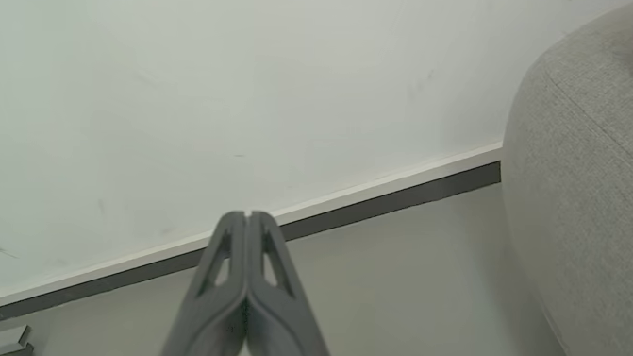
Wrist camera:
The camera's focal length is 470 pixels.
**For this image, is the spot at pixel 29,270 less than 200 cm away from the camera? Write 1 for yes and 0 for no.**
1

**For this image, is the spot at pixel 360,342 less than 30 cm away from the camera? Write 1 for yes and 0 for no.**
0

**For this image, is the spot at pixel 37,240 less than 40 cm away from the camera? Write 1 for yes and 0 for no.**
0

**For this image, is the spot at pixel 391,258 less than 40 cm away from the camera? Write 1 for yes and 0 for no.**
0

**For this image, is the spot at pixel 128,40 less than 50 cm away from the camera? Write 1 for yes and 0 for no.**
0

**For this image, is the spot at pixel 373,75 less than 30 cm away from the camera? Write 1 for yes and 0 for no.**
0

